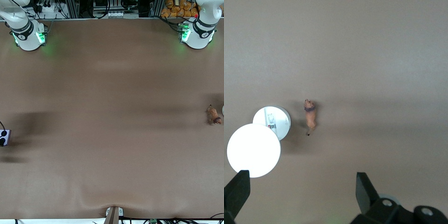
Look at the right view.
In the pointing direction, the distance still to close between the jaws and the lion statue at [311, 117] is 388 millimetres.
